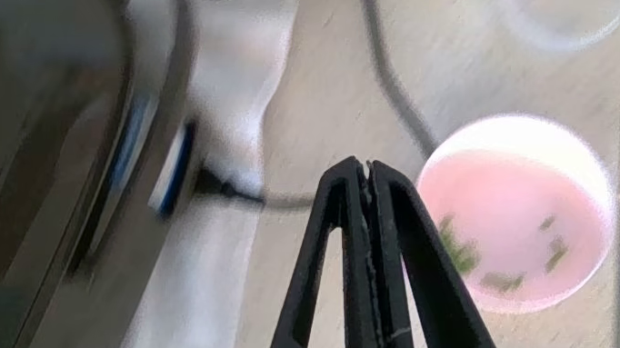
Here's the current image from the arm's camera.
**Question:** What depth would a depth sensor at the camera report for the bowl located at (525,205)?
(A) 249 mm
(B) 388 mm
**Answer:** (B) 388 mm

**Question:** Which one's further back, the point at (1,22) or the point at (271,307)?
(A) the point at (1,22)
(B) the point at (271,307)
**Answer:** (B) the point at (271,307)

**Question:** Tell me the distance from the viewpoint to the point at (465,173).
(A) 1255 mm
(B) 393 mm
(C) 220 mm
(D) 703 mm
**Answer:** (B) 393 mm

**Question:** please estimate depth for the point at (473,14)
(A) 900 mm
(B) 451 mm
**Answer:** (B) 451 mm

**Question:** Which has more distance from the camera: the point at (401,65) or the point at (605,297)?
(A) the point at (401,65)
(B) the point at (605,297)
**Answer:** (A) the point at (401,65)

**Question:** How far does the camera sit from the point at (234,250)?
(A) 841 mm
(B) 404 mm
(C) 194 mm
**Answer:** (B) 404 mm

**Question:** Estimate the true distance between the bowl located at (525,205) and the point at (473,14).
(A) 21 mm
(B) 80 mm
(C) 157 mm
(D) 40 mm
**Answer:** (C) 157 mm

